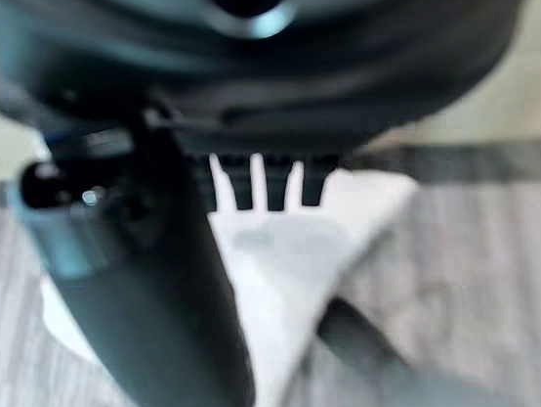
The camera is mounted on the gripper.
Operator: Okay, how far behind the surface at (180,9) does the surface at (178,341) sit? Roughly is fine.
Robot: 3 cm
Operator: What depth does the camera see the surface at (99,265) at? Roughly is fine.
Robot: 6 cm
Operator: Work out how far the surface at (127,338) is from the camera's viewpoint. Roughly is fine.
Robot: 7 cm
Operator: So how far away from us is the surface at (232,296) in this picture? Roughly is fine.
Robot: 9 cm
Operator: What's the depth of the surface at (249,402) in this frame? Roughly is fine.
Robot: 10 cm
